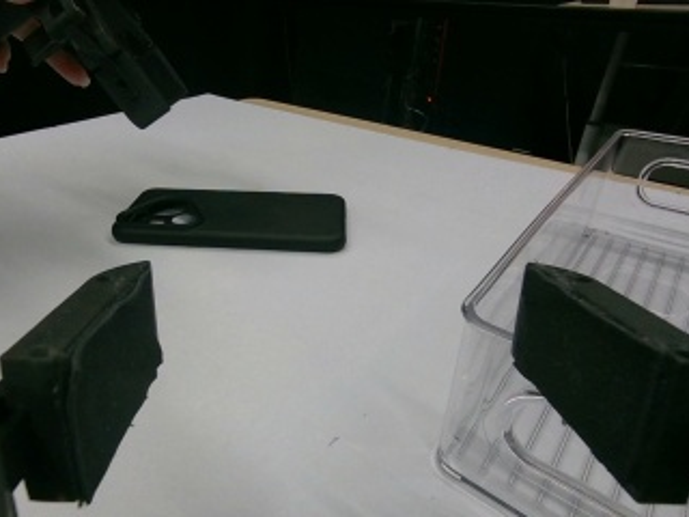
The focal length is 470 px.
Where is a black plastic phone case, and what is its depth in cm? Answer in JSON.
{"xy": [289, 220], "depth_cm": 33.5}
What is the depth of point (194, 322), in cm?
25.4
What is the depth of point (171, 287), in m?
0.282
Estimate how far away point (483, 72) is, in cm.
180.6
